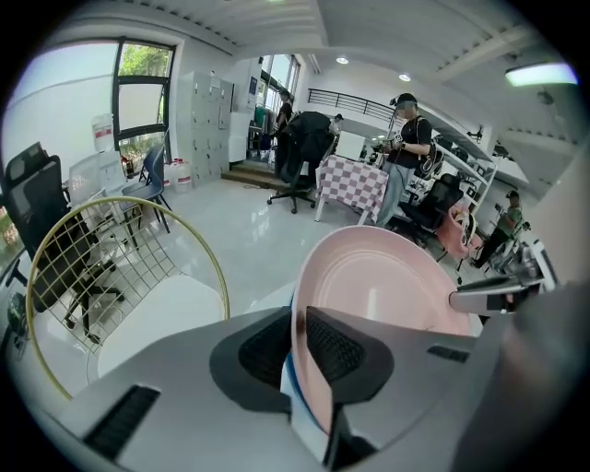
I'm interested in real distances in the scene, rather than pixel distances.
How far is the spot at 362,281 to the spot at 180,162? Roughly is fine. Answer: roughly 251 cm
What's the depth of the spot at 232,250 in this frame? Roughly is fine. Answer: roughly 110 cm
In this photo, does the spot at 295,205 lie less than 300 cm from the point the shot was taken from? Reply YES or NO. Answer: YES
